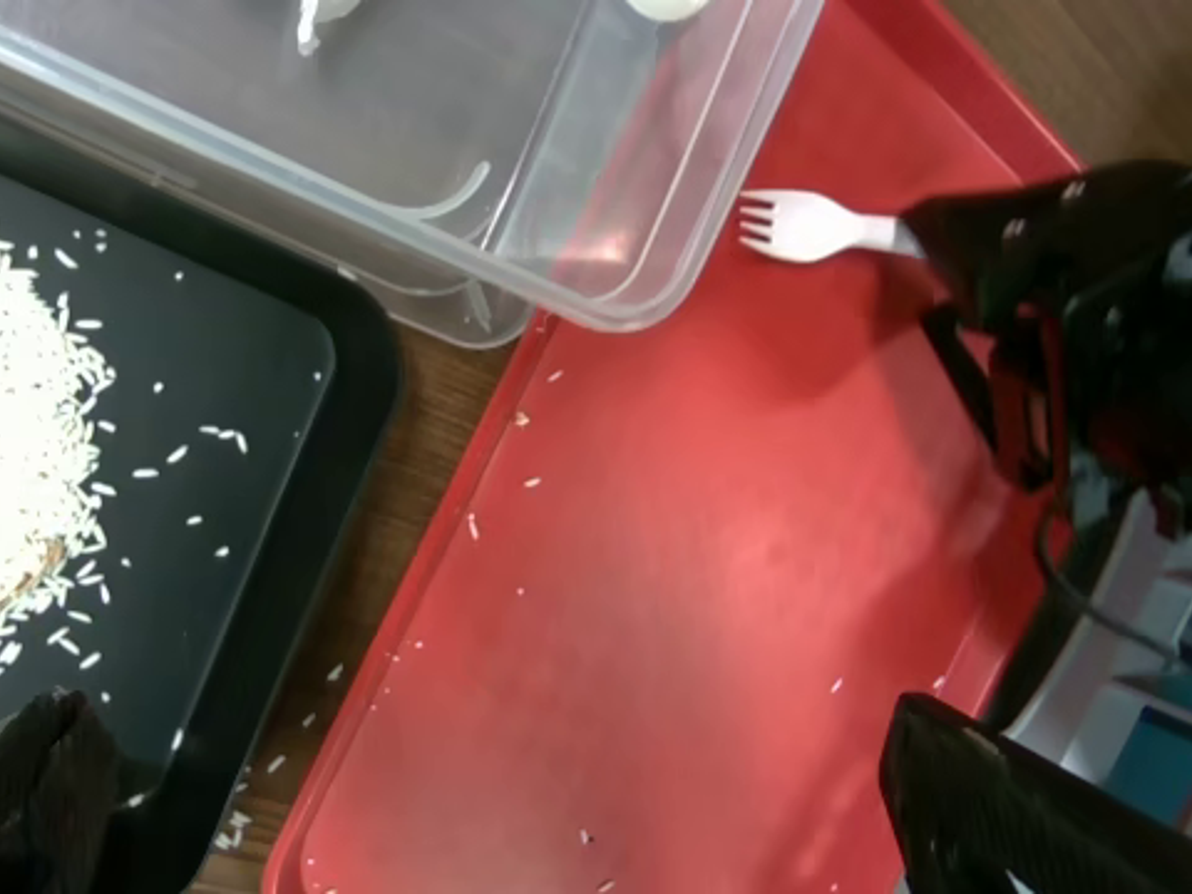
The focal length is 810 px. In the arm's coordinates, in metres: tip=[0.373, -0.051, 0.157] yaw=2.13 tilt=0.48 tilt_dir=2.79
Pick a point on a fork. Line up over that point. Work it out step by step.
Fork: at (803, 227)
Spot straight below the gripper: (286, 470)
Offset right in the picture ≈ 0.192 m
Offset up in the picture ≈ 0.082 m
Picture right, in the arm's axes = (cos(yaw), sin(yaw)) = (cos(2.13), sin(2.13)) = (-0.531, 0.848)
Picture up, in the arm's axes = (-sin(yaw), cos(yaw)) = (-0.848, -0.531)
Move = offset right × picture right + offset up × picture up = 0.192 × (-0.531, 0.848) + 0.082 × (-0.848, -0.531) = (-0.171, 0.119) m
Goal = tip + move = (0.373, -0.051) + (-0.171, 0.119) = (0.202, 0.068) m
Length of the move = √((-0.171)² + 0.119²) = 0.208 m
Lined up before moving (within 0.02 m)? 0.208 ≥ 0.02, so no
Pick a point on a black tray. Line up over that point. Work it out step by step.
Black tray: at (261, 338)
Spot straight below the gripper: (286, 470)
Offset right in the picture ≈ -0.006 m
Offset up in the picture ≈ 0.040 m
Picture right, in the arm's axes = (cos(yaw), sin(yaw)) = (cos(2.13), sin(2.13)) = (-0.531, 0.848)
Picture up, in the arm's axes = (-sin(yaw), cos(yaw)) = (-0.848, -0.531)
Move = offset right × picture right + offset up × picture up = -0.006 × (-0.531, 0.848) + 0.040 × (-0.848, -0.531) = (-0.031, -0.026) m
Goal = tip + move = (0.373, -0.051) + (-0.031, -0.026) = (0.342, -0.077) m
Length of the move = √((-0.031)² + (-0.026)²) = 0.040 m
Lined up before moving (within 0.02 m)? 0.040 ≥ 0.02, so no
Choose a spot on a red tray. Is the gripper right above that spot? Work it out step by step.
Red tray: at (753, 569)
Spot straight below the gripper: (286, 470)
Offset right in the picture ≈ 0.184 m
Offset up in the picture ≈ -0.054 m
Picture right, in the arm's axes = (cos(yaw), sin(yaw)) = (cos(2.13), sin(2.13)) = (-0.531, 0.848)
Picture up, in the arm's axes = (-sin(yaw), cos(yaw)) = (-0.848, -0.531)
Move = offset right × picture right + offset up × picture up = 0.184 × (-0.531, 0.848) + (-0.054) × (-0.848, -0.531) = (-0.052, 0.185) m
Goal = tip + move = (0.373, -0.051) + (-0.052, 0.185) = (0.321, 0.134) m
Length of the move = √((-0.052)² + 0.185²) = 0.192 m
Lined up (within 0.02 m)? 0.192 ≥ 0.02, so no
